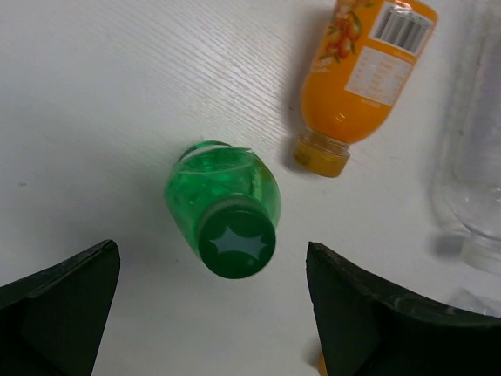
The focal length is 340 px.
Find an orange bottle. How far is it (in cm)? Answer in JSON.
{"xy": [375, 37], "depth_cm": 19.4}
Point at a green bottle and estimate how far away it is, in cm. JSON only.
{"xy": [221, 194], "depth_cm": 13.7}
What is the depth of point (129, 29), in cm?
24.3
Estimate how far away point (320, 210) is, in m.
0.293
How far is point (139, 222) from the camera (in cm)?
27.9
